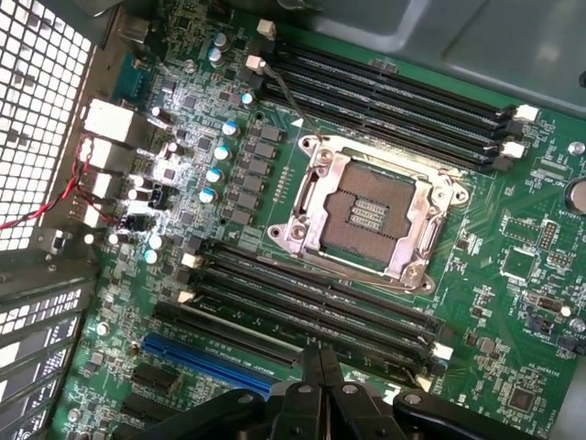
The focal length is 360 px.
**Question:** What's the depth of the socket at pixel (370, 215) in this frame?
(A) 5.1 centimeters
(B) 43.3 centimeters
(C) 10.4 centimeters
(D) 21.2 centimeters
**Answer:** (D)

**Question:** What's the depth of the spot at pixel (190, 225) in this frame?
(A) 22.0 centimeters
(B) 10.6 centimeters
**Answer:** (A)

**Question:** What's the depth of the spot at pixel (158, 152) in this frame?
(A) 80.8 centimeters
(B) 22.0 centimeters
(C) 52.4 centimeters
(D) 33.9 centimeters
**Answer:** (B)

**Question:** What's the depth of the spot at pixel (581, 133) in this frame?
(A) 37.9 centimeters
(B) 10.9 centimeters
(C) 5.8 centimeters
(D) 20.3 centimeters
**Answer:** (D)

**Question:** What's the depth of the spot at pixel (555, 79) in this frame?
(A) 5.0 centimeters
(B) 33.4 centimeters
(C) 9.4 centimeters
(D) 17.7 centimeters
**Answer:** (D)

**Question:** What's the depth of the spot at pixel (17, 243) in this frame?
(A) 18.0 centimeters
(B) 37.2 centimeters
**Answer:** (A)

